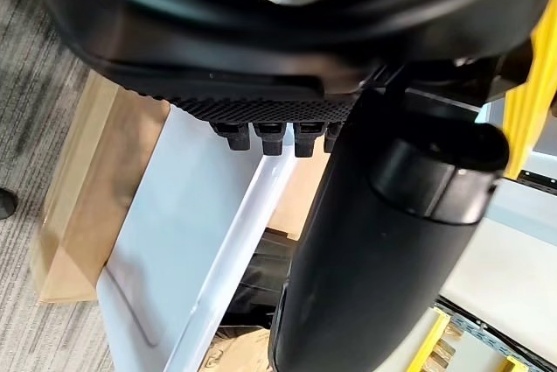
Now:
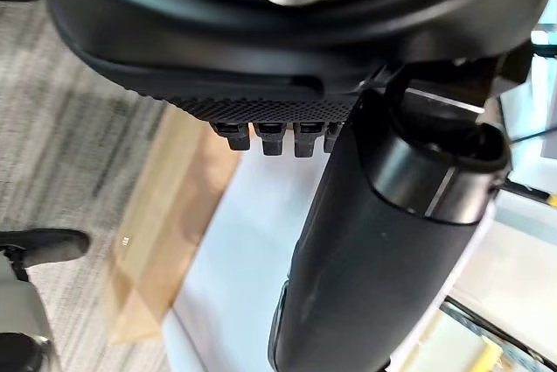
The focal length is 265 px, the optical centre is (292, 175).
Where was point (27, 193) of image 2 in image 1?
out of view
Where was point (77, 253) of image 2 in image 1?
[2, 213]
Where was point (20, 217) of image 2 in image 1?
out of view
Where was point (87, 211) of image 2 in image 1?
[11, 167]
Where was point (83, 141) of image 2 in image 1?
[2, 88]
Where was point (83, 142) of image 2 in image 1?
[2, 89]
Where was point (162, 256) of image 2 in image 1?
[90, 208]
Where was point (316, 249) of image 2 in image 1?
on the gripper
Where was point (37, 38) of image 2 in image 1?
out of view
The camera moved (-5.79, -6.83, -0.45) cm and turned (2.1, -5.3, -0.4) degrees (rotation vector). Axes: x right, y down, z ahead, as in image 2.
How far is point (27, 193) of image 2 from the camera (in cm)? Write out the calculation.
Match in image 1: out of view, so can't triangulate
Depth ≈ 45.3 cm
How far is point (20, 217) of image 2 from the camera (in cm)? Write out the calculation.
Match in image 1: out of view, so can't triangulate
Depth ≈ 45.8 cm
